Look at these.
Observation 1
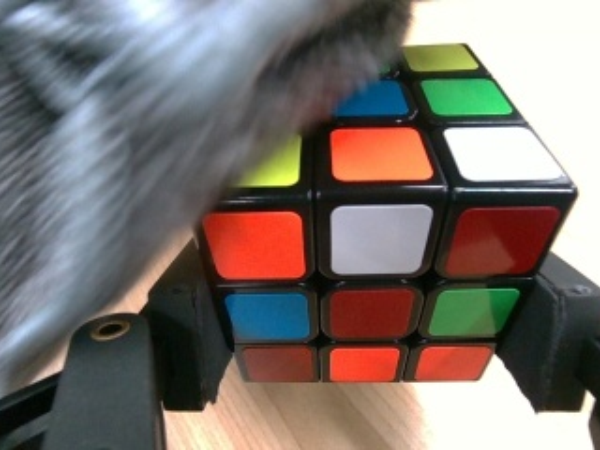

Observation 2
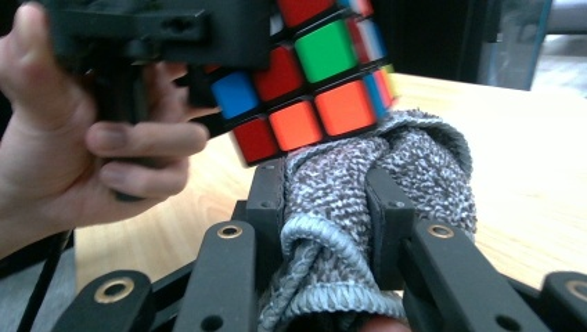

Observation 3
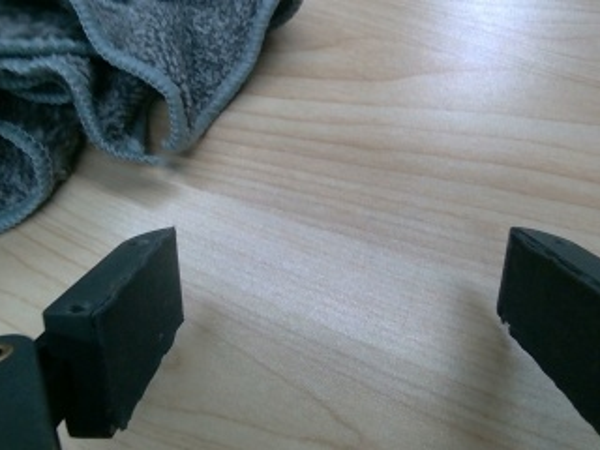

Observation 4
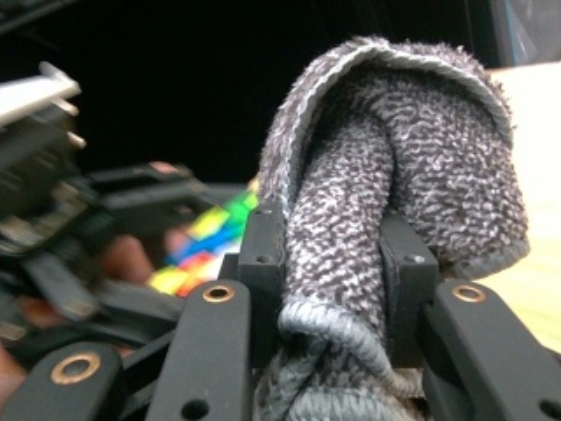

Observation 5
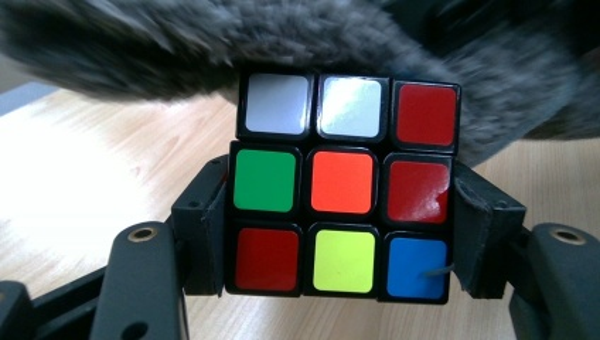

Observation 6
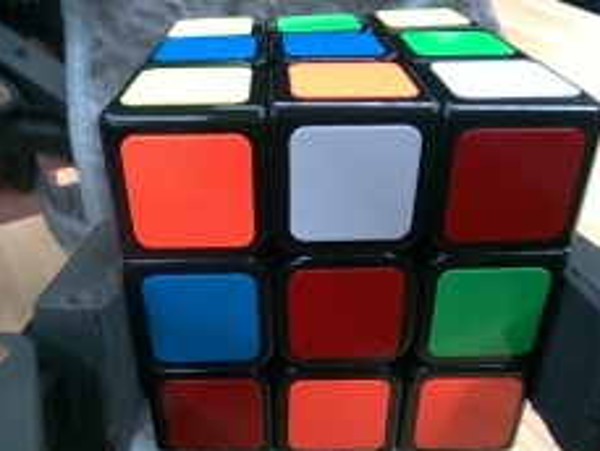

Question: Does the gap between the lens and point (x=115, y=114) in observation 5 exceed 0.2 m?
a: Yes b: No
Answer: a

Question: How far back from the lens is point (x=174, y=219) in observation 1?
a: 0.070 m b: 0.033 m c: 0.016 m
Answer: a

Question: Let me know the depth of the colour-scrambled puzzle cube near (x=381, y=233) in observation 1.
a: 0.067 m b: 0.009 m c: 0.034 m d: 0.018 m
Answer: a

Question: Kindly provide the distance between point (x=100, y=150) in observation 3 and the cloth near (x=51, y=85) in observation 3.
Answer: 0.024 m.

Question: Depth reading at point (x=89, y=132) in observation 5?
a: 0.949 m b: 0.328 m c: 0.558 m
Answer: b

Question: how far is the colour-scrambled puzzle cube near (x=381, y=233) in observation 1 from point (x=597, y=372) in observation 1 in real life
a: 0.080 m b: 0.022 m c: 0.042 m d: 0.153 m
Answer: c

